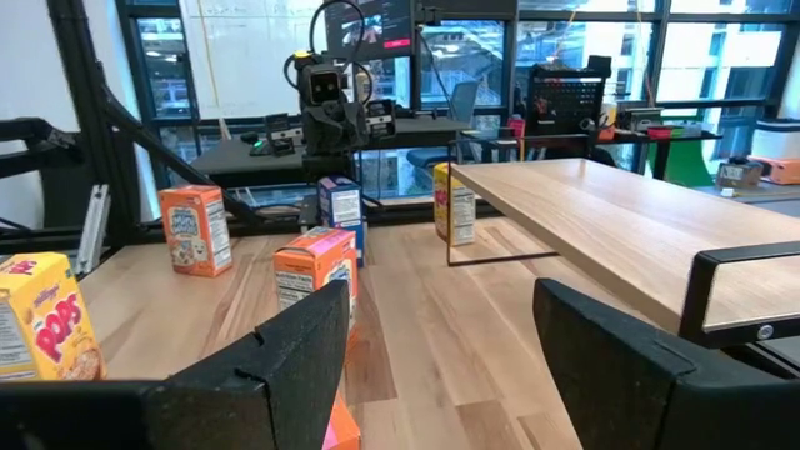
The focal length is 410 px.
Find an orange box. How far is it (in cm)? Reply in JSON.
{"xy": [193, 206], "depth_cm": 54.1}
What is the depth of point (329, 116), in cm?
56.1
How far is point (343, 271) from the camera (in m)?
0.369
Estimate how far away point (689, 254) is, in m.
0.254
